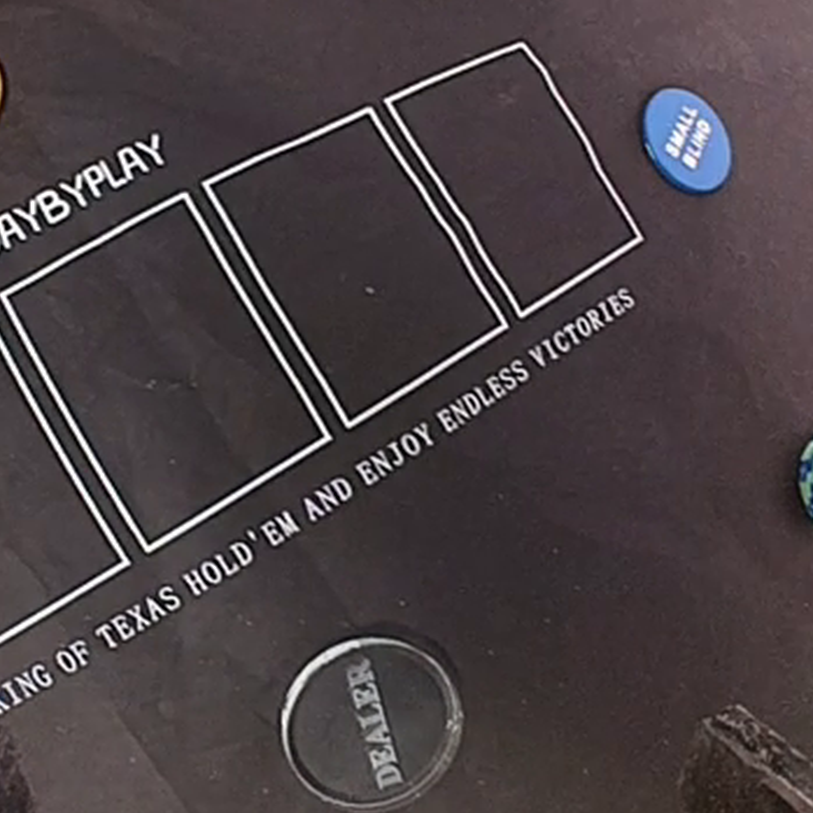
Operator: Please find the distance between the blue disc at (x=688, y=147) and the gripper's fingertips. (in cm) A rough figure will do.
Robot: The blue disc at (x=688, y=147) is 31 cm away.
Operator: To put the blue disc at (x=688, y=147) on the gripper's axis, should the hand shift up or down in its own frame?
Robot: The gripper should go up.
